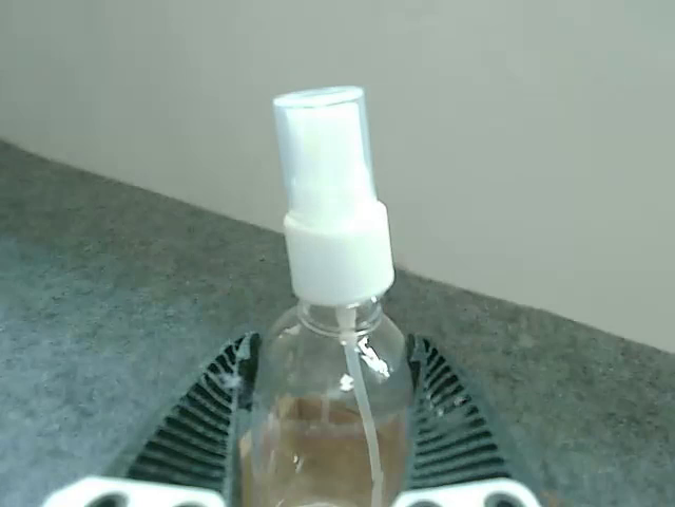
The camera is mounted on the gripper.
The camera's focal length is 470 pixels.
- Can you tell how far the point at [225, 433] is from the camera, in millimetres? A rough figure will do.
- Approximately 91 millimeters.
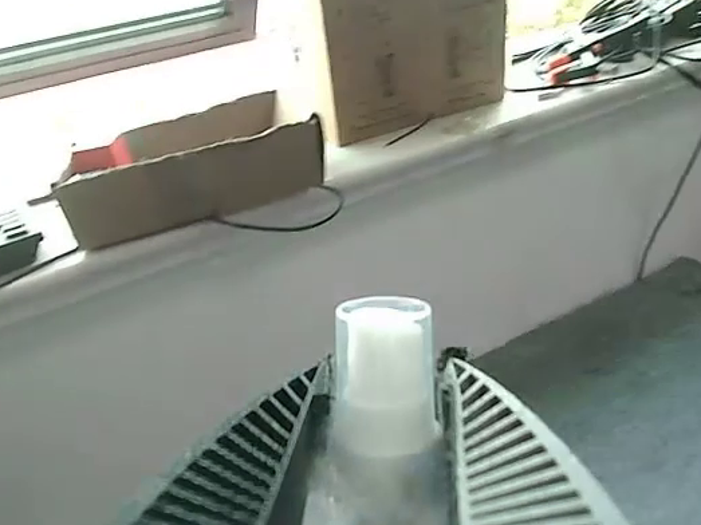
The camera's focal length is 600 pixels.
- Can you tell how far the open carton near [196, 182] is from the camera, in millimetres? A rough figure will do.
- Approximately 424 millimeters.
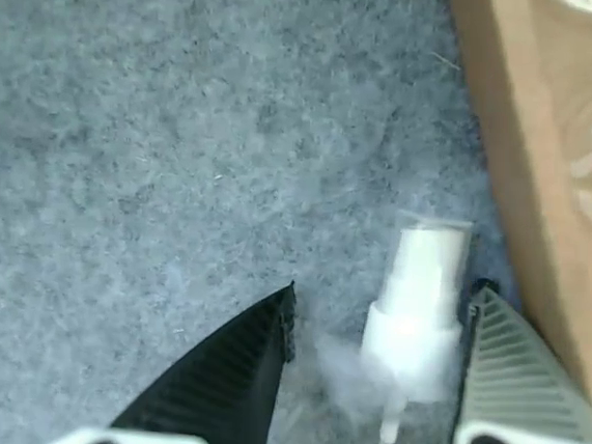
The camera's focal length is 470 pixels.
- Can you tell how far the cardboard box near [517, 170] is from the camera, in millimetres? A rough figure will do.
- Approximately 78 millimeters.
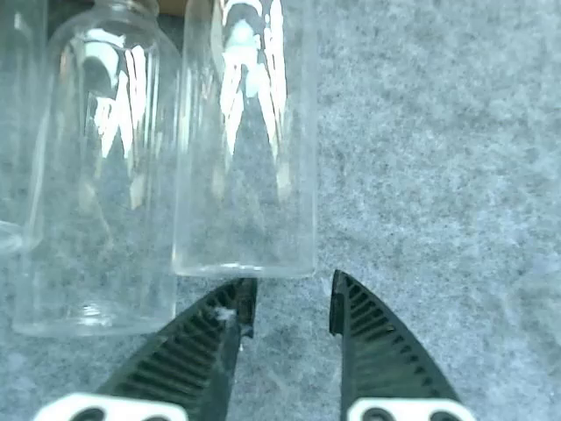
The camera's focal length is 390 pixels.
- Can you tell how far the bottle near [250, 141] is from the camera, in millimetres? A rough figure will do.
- Approximately 143 millimeters.
